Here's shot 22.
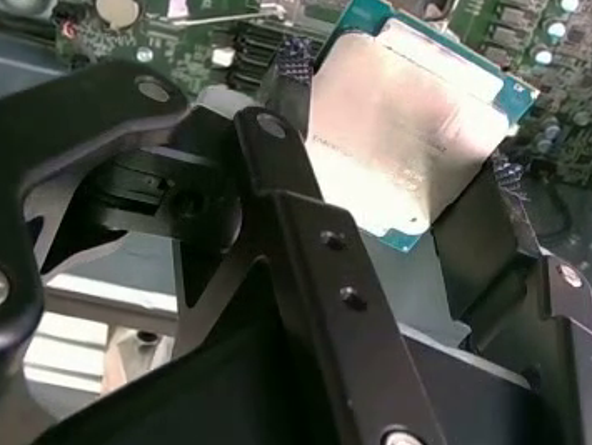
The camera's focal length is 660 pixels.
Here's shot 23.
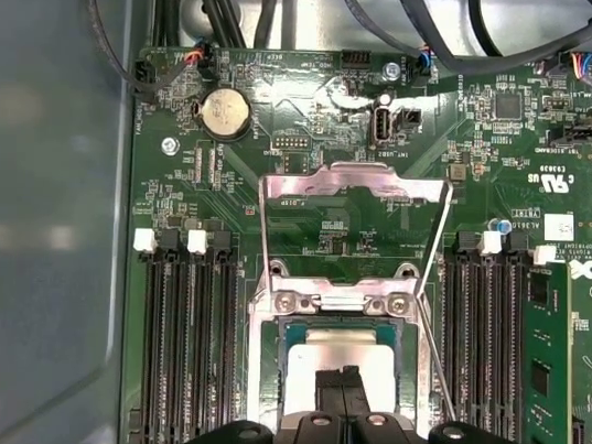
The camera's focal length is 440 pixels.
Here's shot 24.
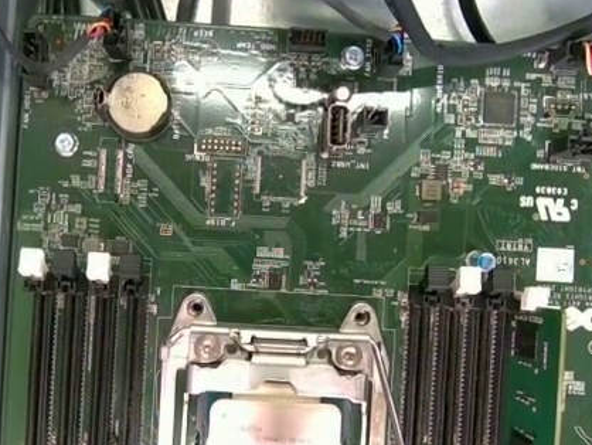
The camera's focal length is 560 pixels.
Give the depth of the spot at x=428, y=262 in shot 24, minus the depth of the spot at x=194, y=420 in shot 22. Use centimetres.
13.0 cm
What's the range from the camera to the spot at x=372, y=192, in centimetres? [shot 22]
15.2 cm
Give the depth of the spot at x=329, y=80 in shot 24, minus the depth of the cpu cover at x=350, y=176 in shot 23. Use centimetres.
6.5 cm
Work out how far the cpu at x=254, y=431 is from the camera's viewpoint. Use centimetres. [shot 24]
17.5 cm
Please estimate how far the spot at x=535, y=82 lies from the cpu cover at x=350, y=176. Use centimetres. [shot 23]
11.6 cm
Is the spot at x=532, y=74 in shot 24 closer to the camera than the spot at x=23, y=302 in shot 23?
No
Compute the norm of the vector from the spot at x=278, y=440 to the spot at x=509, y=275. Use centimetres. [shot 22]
7.4 cm
